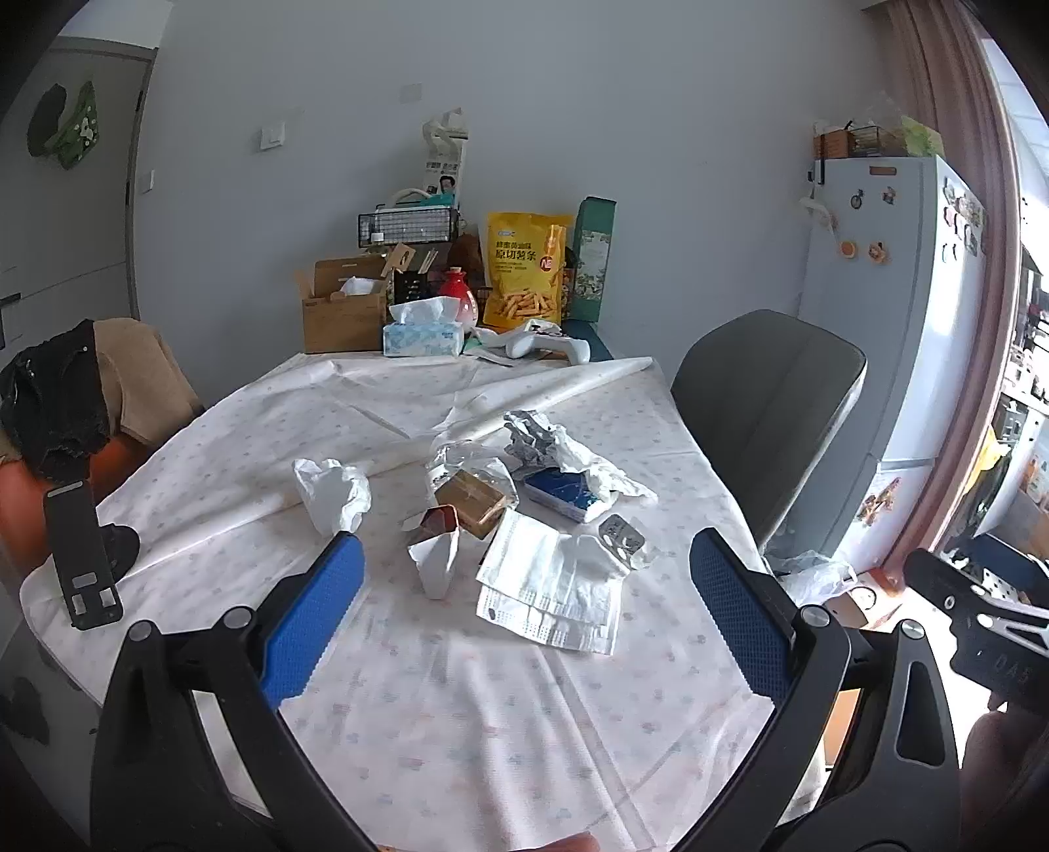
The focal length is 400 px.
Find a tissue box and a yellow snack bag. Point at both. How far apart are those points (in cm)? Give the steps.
Tissue box: pixel (427, 338), depth ≈ 68.3 cm
Yellow snack bag: pixel (526, 244), depth ≈ 88.2 cm
Difference across the image ≈ 32.0 cm
Depth difference = 88.2 - 68.3 = 19.9 cm
Distance = √(difference across the image² + depth difference²) = √(32.0² + 19.9²) = 37.7 cm
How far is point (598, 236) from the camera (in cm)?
100.3
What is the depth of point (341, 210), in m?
1.012
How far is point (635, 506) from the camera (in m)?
0.367
